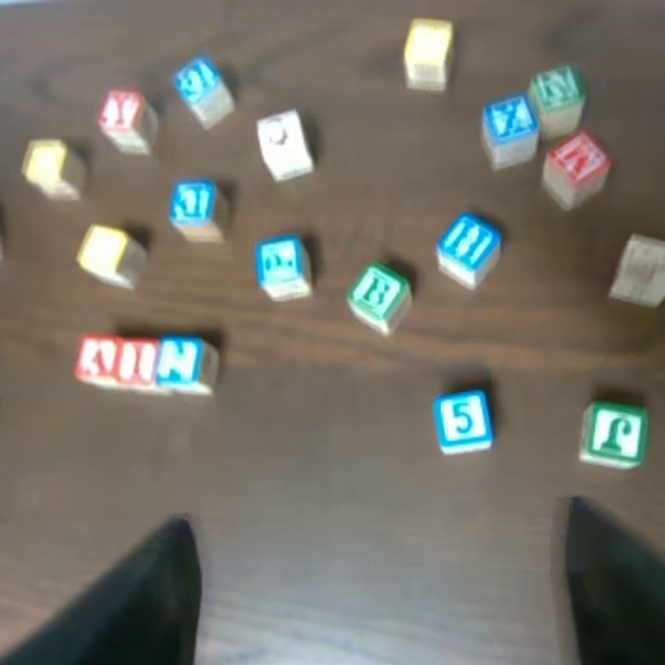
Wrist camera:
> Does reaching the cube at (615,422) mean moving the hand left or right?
right
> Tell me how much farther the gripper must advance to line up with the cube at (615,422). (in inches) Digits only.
8.7
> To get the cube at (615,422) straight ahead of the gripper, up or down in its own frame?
down
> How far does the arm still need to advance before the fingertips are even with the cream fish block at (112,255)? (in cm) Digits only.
34.7
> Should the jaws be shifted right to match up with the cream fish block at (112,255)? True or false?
false
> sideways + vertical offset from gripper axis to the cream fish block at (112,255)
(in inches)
7.1 left, 2.2 down
